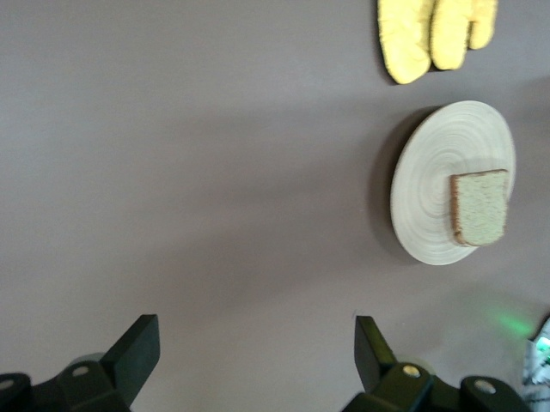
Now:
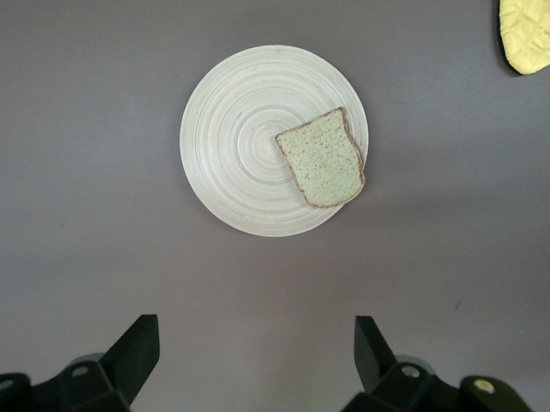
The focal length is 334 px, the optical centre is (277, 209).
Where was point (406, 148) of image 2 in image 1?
[299, 162]
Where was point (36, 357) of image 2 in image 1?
out of view
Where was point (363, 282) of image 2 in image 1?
[264, 315]
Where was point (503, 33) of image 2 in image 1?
[382, 40]
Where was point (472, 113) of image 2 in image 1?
[359, 122]
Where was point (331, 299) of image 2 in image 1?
[230, 341]
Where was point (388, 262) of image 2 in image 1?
[289, 287]
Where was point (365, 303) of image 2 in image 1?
[268, 336]
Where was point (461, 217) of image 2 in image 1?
[354, 229]
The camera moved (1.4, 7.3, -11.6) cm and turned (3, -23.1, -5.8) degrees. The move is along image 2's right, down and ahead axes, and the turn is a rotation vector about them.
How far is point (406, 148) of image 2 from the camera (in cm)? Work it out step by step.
In image 1: (299, 162)
Lens distortion: small
Corrected for the turn = (299, 162) rotated by (-3, 23.1, 5.8) degrees = (450, 186)
Parallax in x = 450 - 406 = 44 px
Pixels from centre = 450 - 277 = 173 px
Depth = (focal length * move right - pixels from centre * move ahead) / parallax = (334 * 1.4 - 173 * (-11.6)) / 44 = (467.6 - (-2006.8)) / 44 = 2474.4 / 44 = 56.2 cm
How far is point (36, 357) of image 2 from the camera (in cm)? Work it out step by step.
In image 1: out of view, so can't triangulate
Depth ~ 65.7 cm
